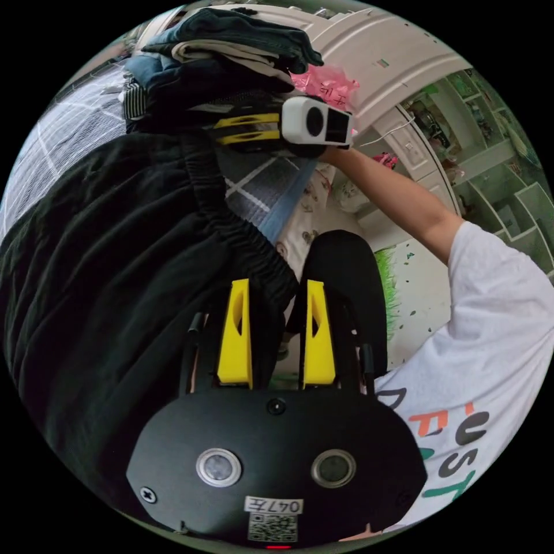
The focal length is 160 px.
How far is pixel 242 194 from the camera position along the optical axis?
197 millimetres

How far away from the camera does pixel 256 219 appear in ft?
0.640

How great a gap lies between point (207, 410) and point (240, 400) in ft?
0.041

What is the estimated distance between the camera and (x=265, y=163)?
0.236m

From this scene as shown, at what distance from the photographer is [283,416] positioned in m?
0.043

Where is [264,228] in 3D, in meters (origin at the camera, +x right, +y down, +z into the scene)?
(-0.018, -0.066, 0.195)

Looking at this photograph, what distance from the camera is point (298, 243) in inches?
8.78

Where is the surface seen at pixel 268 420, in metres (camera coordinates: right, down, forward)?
(-0.004, 0.046, 0.042)

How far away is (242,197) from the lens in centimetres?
19.6

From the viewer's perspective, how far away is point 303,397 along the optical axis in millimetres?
48

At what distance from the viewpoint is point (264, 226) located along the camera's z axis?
196mm

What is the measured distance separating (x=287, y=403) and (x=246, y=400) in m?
0.014

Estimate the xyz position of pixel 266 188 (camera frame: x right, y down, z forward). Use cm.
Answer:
(-1.8, -13.9, 22.1)

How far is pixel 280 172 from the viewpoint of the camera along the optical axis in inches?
9.80
